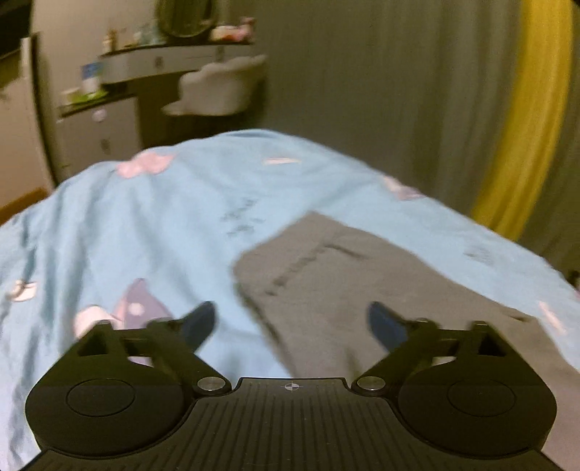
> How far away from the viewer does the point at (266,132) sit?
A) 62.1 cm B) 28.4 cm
A
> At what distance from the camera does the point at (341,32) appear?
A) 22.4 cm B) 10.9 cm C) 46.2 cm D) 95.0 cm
D
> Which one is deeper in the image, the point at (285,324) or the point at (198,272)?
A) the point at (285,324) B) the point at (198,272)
B
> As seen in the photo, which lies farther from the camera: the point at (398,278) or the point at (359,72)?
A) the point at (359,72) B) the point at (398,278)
A
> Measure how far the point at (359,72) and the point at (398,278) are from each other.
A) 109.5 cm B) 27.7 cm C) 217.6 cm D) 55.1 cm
A
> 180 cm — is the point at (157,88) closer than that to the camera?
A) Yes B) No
A
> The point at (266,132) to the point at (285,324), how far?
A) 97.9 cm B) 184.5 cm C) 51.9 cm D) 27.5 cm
C
